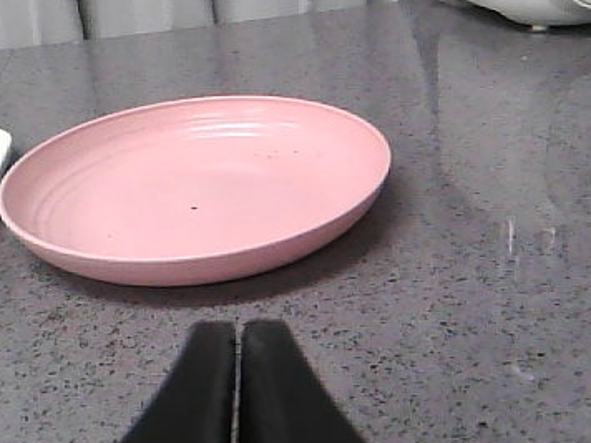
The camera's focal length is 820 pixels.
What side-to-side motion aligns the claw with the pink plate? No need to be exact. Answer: 2 cm to the left
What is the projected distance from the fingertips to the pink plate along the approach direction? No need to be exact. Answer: Approx. 31 cm
